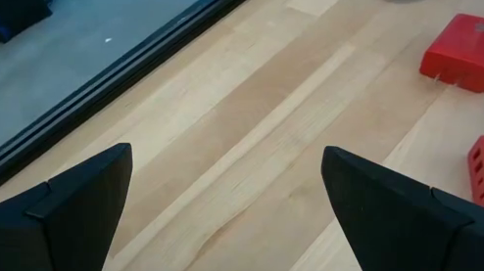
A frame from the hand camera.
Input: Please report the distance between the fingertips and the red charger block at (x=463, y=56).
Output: 9.4 inches
